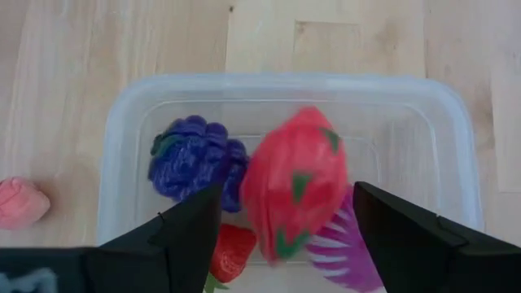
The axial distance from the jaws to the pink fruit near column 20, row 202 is 0.030 meters.
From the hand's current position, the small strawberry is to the left.
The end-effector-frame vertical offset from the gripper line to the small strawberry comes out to 0.042 meters down.
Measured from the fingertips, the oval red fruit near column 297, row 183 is 0.007 meters away.
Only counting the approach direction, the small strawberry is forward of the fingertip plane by 0.012 meters.
